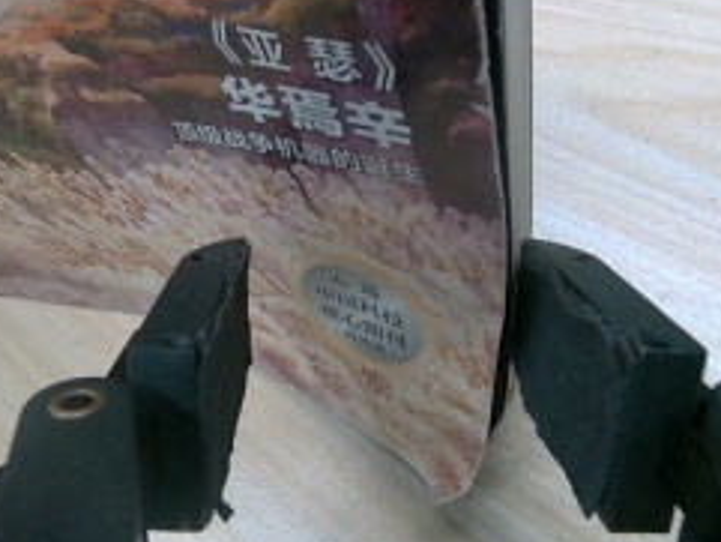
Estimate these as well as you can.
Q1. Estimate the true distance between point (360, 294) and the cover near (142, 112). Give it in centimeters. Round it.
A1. 4 centimeters

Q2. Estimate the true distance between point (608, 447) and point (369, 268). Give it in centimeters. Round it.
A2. 4 centimeters

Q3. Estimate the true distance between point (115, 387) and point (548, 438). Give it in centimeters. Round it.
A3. 6 centimeters

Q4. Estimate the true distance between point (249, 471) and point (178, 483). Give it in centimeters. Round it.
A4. 7 centimeters

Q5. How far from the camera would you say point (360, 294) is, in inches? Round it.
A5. 4 inches

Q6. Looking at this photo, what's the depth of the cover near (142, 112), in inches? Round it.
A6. 3 inches

